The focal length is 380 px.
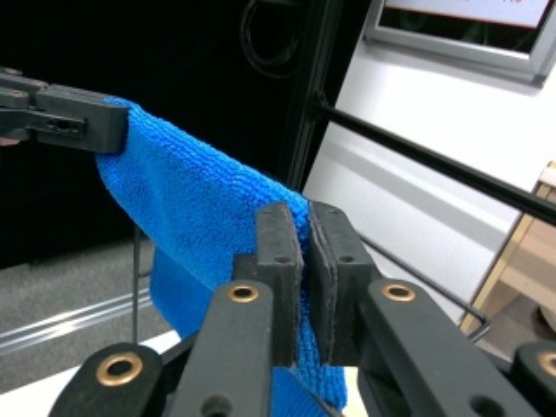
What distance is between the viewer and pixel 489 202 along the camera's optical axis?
1222mm

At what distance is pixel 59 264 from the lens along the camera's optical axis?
1404 mm

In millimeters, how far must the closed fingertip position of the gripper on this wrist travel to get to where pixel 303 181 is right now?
1593

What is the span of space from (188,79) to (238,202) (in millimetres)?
1195

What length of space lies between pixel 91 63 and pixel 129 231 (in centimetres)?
66.7

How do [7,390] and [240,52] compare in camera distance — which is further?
[240,52]

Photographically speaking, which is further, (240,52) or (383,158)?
(383,158)

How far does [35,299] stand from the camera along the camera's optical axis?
1.246 m

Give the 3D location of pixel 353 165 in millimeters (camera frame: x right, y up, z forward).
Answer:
(316, 179, 1604)

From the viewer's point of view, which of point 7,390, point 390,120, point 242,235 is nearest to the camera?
point 242,235

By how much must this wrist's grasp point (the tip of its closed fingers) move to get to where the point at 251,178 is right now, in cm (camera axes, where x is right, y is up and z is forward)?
(-1.4, 1.7, 2.2)

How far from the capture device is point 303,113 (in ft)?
4.356

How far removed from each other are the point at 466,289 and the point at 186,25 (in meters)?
1.262

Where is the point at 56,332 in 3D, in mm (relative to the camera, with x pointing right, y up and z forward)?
(-705, -395, 1166)

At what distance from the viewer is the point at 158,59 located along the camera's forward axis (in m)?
1.128

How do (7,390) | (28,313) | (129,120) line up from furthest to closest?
(28,313)
(7,390)
(129,120)

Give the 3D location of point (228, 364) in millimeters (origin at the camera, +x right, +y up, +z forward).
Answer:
(-7, -21, 51)

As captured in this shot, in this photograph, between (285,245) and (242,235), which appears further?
(242,235)

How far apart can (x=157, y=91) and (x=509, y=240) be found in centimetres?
120.9

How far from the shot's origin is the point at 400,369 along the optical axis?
0.056m

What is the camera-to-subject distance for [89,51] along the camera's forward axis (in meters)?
0.999

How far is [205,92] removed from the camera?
1.283 metres

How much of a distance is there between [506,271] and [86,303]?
1.412 metres

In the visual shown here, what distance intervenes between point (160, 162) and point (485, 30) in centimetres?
125.7

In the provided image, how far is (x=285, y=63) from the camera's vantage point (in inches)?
53.77

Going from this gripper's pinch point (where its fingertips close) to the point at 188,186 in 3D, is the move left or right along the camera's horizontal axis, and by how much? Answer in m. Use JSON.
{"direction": "left", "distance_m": 0.043}

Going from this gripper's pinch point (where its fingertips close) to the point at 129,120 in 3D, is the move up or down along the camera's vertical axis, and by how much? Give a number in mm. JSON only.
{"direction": "up", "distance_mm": 49}
